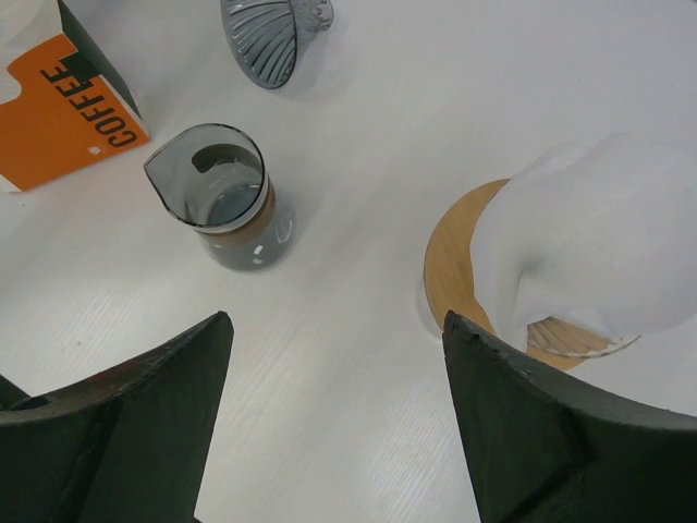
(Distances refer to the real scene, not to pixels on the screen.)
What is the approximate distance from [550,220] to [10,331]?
17.49 inches

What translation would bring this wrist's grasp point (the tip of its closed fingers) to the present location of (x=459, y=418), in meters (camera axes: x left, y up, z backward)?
(-0.037, -0.027, 0.019)

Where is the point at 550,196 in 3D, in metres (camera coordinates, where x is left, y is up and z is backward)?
(-0.085, 0.029, -0.178)

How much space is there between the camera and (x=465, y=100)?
0.430m

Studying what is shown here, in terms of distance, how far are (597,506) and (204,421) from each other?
3.73 inches

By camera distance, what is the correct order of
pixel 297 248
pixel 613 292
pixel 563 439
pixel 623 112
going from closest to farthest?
1. pixel 563 439
2. pixel 613 292
3. pixel 297 248
4. pixel 623 112

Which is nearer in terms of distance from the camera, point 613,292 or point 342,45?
point 613,292

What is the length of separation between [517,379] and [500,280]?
0.090 meters

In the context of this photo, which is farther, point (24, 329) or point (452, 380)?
point (24, 329)

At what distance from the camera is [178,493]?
0.100 meters

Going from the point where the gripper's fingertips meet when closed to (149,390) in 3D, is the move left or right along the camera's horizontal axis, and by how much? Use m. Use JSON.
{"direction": "left", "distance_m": 0.036}

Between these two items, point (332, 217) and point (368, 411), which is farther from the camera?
point (332, 217)

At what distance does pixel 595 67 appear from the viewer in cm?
44.0

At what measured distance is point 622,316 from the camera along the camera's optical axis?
164 mm

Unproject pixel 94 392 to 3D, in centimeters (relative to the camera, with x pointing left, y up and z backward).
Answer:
(4.8, -2.4, -7.9)

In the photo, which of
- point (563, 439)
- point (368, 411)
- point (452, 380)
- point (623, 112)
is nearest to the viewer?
point (563, 439)

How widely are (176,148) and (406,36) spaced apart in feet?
0.932

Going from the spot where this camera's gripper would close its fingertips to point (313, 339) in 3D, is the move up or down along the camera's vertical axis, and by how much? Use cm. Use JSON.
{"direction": "down", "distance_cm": 4.7}

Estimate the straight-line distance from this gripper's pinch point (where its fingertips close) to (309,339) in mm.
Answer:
242

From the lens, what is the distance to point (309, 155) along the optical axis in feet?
1.366

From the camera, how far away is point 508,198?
18.1cm

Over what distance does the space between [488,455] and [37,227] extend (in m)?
0.446

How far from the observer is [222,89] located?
42.7cm

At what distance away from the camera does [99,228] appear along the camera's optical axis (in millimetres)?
398

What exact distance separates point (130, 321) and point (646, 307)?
15.10 inches

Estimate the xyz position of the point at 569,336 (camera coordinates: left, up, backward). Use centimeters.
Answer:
(-10.8, -3.5, -20.8)

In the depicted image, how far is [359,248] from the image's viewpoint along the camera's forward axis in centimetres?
40.1
